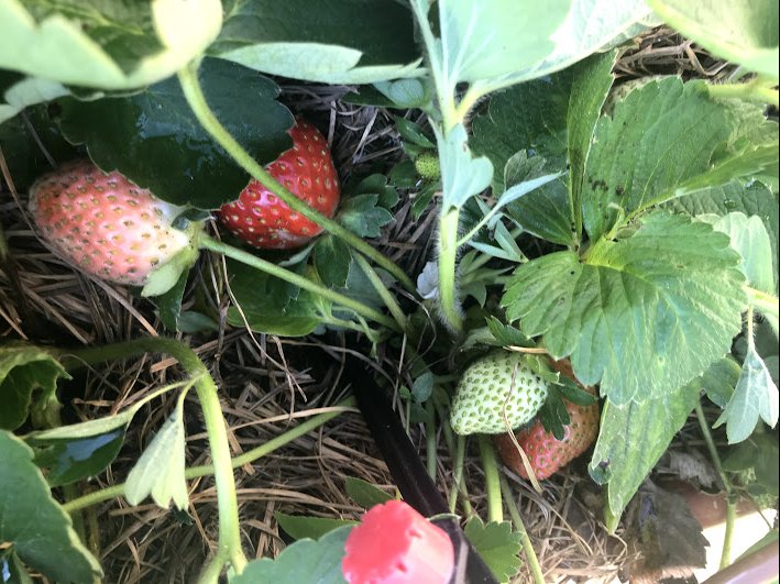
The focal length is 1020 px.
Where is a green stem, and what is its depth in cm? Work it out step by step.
Position in the image: (234, 461)
Opposite edges: (65, 509), (353, 404)
Apparent size = √((353 − 65)² + (509 − 404)²) = 307 px
True size ≈ 8.1 cm
Distance from the camera = focal length × true size ÷ apparent size = 1020 × 8.1 ÷ 307 = 26.9 cm
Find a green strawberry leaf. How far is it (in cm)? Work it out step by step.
Position in the image: (636, 306)
Opposite edges: (511, 319), (744, 293)
Apparent size = √((744 − 511)² + (319 − 293)²) = 234 px
True size ≈ 5.2 cm
Distance from the camera = focal length × true size ÷ apparent size = 1020 × 5.2 ÷ 234 = 22.7 cm
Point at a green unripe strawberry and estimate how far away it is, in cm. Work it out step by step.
Position in the image: (498, 394)
Opposite edges: (450, 423), (541, 365)
Apparent size = √((541 − 450)² + (423 − 365)²) = 108 px
True size ≈ 2.8 cm
Distance from the camera = focal length × true size ÷ apparent size = 1020 × 2.8 ÷ 108 = 26.4 cm
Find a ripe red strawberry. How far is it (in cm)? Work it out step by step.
Position in the image: (111, 227)
Opposite edges: (32, 187), (190, 264)
Apparent size = √((190 − 32)² + (264 − 187)²) = 176 px
True size ≈ 4.1 cm
Distance from the camera = focal length × true size ÷ apparent size = 1020 × 4.1 ÷ 176 = 23.8 cm
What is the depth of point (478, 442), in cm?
29.1
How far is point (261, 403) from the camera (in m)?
0.29
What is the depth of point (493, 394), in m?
0.26
